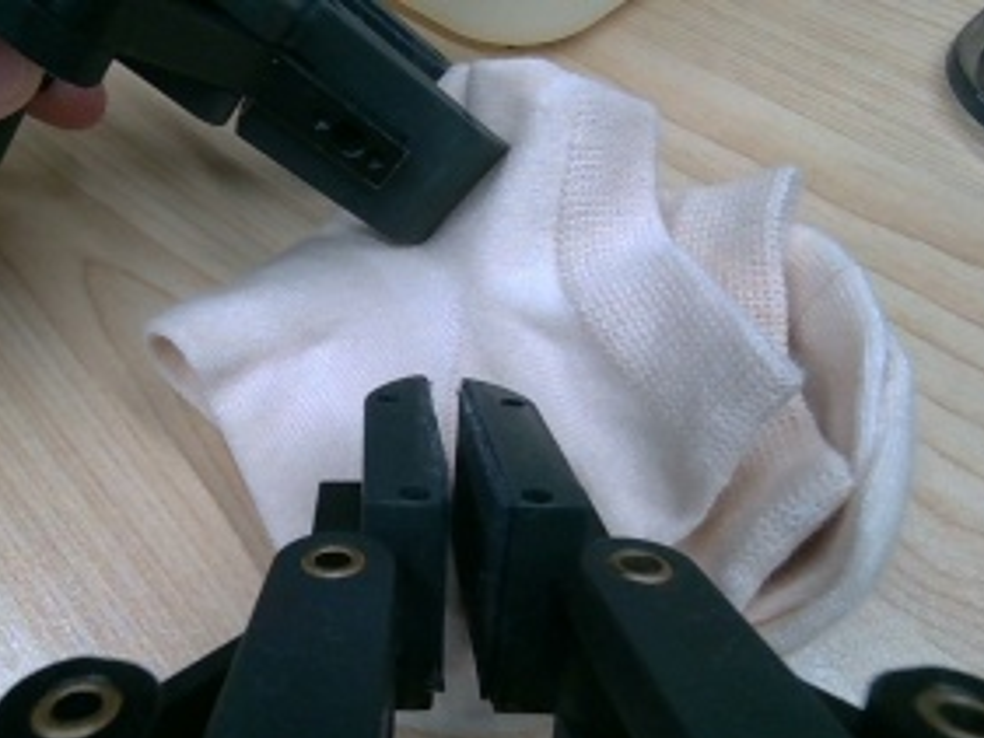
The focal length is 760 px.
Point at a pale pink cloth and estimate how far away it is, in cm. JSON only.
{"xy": [656, 306], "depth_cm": 9.5}
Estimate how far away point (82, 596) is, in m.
0.12
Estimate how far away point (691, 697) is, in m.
0.05
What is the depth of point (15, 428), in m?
0.13
